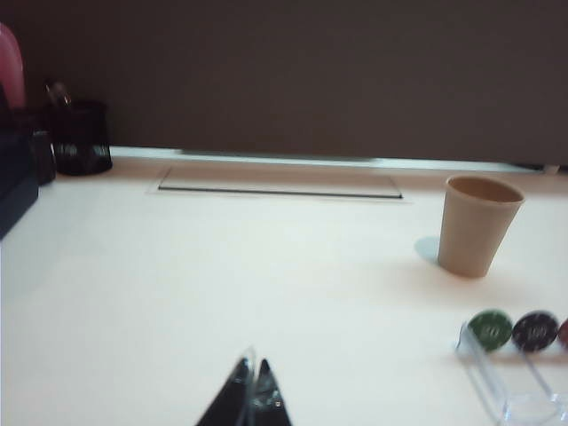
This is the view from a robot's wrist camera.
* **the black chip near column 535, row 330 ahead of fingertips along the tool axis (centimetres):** 18
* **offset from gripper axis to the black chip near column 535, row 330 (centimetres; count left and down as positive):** [-21, 16]
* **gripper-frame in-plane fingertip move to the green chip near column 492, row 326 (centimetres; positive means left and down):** [-17, 16]
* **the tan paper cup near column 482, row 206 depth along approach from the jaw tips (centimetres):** 28
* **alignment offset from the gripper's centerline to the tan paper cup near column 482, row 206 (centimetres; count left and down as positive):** [-19, 10]
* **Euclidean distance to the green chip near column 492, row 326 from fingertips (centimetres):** 29
